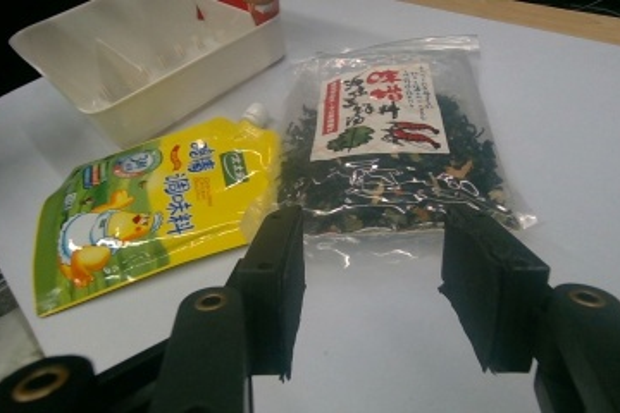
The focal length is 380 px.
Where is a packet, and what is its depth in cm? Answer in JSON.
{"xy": [164, 203], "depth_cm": 28.6}
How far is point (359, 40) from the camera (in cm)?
43.3
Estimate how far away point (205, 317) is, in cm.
6.4
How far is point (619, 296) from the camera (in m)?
0.209
